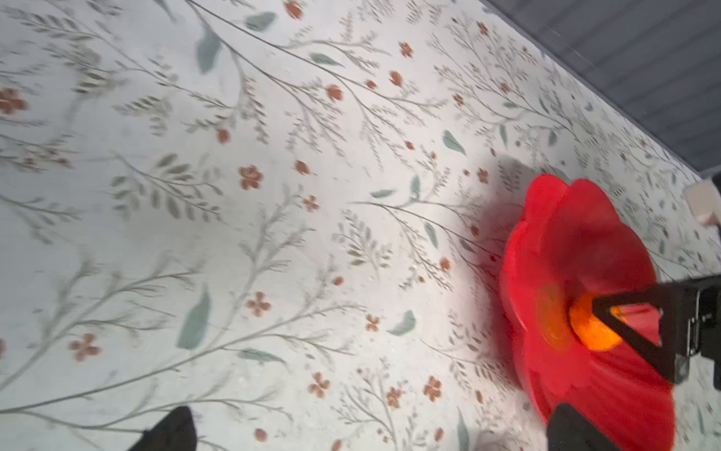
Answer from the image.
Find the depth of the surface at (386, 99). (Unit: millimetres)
approx. 336 mm
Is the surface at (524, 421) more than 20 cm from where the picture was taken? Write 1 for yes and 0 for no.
1
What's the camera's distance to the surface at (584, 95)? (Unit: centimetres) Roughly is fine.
approx. 54 cm
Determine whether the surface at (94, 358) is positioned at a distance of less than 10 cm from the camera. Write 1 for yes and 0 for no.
0
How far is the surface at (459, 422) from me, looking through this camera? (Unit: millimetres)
approx. 289 mm
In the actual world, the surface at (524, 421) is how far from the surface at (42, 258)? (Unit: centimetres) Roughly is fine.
approx. 35 cm
